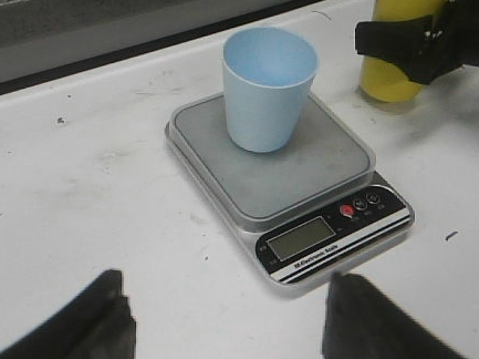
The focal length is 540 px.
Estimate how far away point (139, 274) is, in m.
0.421
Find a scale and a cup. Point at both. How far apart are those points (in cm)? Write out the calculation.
Scale: pixel (310, 209), depth ≈ 44.4 cm
Cup: pixel (271, 62), depth ≈ 45.0 cm
Difference in the image plane ≈ 12.6 cm
Depth difference = 45.0 - 44.4 = 0.6 cm
Distance = √(difference in the image plane² + depth difference²) = √(12.6² + 0.6²) = 12.6 cm
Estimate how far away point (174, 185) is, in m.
0.482
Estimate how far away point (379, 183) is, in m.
0.474
